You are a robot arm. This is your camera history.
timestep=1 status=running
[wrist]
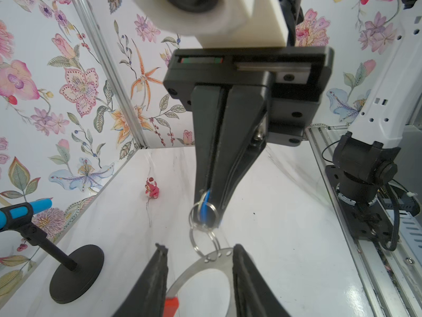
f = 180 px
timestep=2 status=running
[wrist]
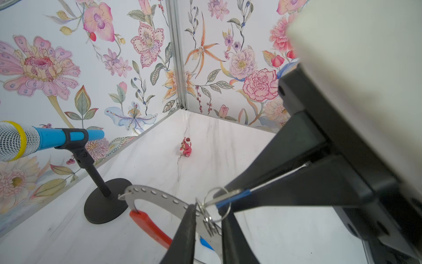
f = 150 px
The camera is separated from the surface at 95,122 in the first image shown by 66.4 cm.
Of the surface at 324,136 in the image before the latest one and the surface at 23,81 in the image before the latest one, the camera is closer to the surface at 23,81 in the image before the latest one.
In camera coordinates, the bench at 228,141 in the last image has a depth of 58.1 cm.
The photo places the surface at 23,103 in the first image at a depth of 45.2 cm.
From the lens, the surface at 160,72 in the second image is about 70.3 cm away.
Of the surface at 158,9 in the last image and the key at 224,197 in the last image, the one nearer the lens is the key at 224,197 in the last image.
